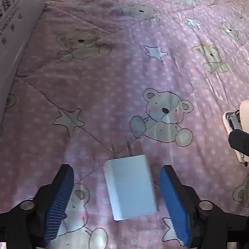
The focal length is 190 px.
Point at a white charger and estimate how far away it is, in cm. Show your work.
Location: (132, 191)
Edge pixels: (107, 191), (153, 183)
Span in the image = sqrt((153 - 107)**2 + (191 - 183)**2) = 47 px
Real span ~ 3.1 cm
Distance from the camera = focal length * real span / span in the image = 190 * 3.1 / 47 = 12.5 cm
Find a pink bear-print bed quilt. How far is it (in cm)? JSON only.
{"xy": [178, 40], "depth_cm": 23.4}
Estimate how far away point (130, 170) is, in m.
0.12
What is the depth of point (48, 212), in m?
0.07
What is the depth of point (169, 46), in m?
0.22
